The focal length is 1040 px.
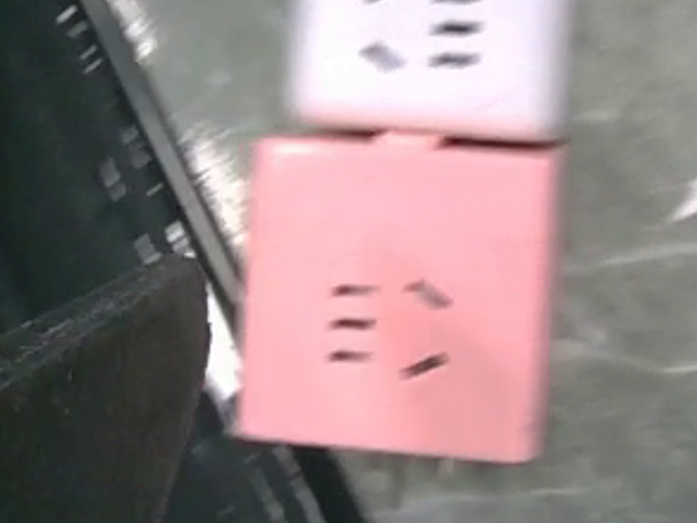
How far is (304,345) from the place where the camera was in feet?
0.677

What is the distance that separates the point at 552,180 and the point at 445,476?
3.78 inches

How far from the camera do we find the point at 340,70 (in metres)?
0.207

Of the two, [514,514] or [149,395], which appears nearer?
[149,395]

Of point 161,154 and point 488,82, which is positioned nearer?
point 488,82

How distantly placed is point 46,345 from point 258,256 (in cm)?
9.2

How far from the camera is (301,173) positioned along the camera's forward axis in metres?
0.203

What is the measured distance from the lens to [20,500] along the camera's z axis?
107 millimetres

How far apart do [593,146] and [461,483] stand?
0.293 ft

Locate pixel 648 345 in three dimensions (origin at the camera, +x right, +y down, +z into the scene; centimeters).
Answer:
(7.4, 2.1, 25.0)

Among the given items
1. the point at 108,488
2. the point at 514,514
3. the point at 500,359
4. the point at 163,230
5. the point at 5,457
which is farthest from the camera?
the point at 163,230

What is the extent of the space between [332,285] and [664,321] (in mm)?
93

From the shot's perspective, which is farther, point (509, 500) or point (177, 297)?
point (509, 500)

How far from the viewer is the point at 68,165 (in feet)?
0.931

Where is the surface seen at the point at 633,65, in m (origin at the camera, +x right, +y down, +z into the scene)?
(0.072, -0.049, 0.251)

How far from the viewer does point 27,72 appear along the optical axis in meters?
0.286

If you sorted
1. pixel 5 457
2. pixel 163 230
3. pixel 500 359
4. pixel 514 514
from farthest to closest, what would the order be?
pixel 163 230
pixel 514 514
pixel 500 359
pixel 5 457

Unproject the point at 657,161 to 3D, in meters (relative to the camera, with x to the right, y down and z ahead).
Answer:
(0.077, -0.025, 0.249)

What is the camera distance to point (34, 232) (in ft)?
0.935

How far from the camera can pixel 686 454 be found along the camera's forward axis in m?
0.248

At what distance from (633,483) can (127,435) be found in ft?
0.514

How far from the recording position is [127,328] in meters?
0.130
